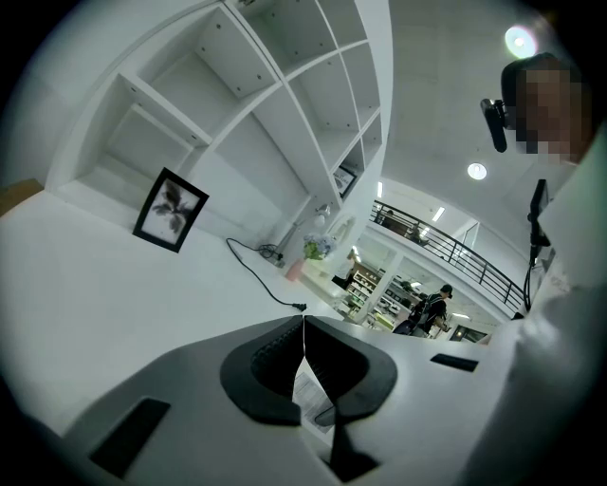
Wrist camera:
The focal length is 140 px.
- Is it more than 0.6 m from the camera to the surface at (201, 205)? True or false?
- false
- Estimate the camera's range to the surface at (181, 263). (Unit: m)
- The depth is 0.249 m.
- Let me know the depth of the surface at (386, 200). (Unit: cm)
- It's 475.0 cm away.
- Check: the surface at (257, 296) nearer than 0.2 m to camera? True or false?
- false
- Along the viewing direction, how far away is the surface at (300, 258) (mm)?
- It's roughly 733 mm from the lens.
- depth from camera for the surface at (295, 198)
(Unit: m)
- Looks like 0.860 m.
